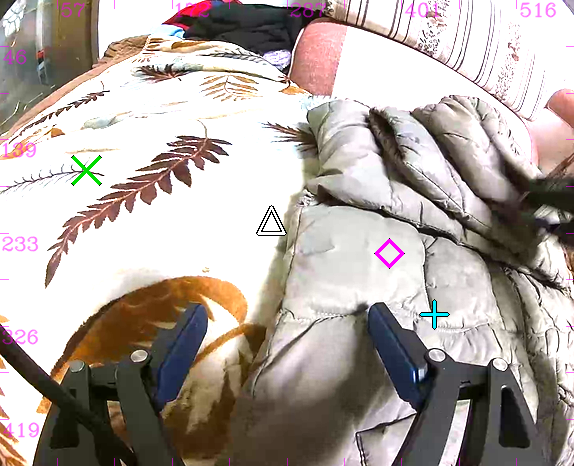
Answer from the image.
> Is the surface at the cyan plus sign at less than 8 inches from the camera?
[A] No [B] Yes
[B] Yes
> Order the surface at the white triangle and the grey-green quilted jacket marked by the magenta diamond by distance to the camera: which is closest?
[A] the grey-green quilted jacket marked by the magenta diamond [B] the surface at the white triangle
[A] the grey-green quilted jacket marked by the magenta diamond
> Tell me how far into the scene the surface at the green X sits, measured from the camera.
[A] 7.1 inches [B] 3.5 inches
[A] 7.1 inches
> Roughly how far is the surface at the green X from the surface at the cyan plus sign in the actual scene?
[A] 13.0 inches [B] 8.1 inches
[A] 13.0 inches
